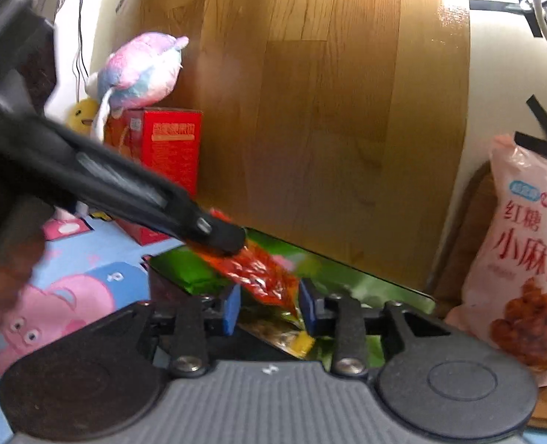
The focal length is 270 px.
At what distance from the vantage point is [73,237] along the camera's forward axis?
34.7cm

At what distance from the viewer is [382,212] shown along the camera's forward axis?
320mm

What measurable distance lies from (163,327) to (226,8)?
0.463 meters

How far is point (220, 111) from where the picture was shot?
397mm

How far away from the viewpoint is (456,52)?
212 millimetres

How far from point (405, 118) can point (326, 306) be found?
0.251 metres

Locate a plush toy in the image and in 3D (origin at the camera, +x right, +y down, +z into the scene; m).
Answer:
[142, 71], at (-0.194, -0.224, 0.334)

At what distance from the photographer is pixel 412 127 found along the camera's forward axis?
0.868 ft

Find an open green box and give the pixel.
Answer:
(187, 271)

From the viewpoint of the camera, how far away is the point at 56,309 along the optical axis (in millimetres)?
212

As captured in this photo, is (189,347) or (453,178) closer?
(189,347)

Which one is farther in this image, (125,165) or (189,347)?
(125,165)

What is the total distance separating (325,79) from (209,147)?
21.5cm

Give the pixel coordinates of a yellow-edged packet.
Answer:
(294, 341)

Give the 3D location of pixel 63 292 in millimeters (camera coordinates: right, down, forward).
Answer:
(-235, 80, 237)

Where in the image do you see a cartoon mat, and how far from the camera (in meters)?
(76, 300), 0.233 meters

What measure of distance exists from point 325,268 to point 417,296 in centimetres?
8.5

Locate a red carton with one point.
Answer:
(172, 145)

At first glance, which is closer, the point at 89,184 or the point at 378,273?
the point at 89,184

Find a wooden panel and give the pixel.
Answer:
(331, 130)

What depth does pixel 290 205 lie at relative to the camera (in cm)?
38.3

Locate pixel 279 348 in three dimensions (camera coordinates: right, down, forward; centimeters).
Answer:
(0.3, 6.4, 13.0)

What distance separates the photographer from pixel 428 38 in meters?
0.223
